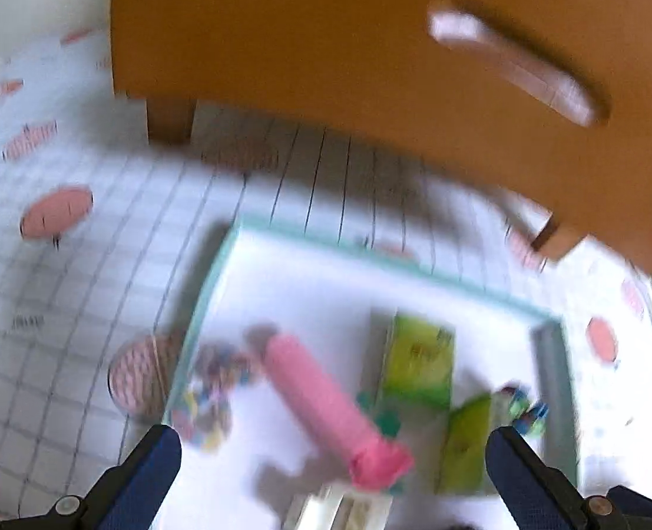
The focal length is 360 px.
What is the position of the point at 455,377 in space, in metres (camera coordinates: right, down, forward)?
(0.101, 0.085, 0.258)

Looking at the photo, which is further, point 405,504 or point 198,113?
point 198,113

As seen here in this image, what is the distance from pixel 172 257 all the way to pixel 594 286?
503 millimetres

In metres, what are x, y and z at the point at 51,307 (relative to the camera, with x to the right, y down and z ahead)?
(-0.202, 0.022, 0.209)

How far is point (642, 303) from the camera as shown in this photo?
430 mm

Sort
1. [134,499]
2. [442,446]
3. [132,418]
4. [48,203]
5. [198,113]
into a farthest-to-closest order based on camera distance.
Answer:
1. [198,113]
2. [48,203]
3. [442,446]
4. [132,418]
5. [134,499]

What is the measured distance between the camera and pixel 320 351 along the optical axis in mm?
242

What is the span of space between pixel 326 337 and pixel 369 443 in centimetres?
8.5

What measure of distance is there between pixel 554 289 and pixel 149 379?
0.41 metres

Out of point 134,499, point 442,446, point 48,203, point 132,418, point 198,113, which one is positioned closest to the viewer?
point 134,499

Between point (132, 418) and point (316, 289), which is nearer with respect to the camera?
point (132, 418)

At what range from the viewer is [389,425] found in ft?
0.72

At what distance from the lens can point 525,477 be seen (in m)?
0.07

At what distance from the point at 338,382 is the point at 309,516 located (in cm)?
9.3

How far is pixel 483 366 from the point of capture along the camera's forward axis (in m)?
0.27

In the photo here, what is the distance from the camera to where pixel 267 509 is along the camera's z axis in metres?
0.17

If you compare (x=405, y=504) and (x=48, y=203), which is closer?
(x=405, y=504)

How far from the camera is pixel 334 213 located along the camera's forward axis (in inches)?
12.75

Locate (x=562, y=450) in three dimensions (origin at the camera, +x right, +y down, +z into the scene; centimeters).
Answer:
(20.3, 14.8, 22.7)

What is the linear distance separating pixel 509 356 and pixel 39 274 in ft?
1.32

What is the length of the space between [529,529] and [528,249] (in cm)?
38.6

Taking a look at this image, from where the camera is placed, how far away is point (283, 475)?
18.8 cm

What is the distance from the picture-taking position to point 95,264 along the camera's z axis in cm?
23.7
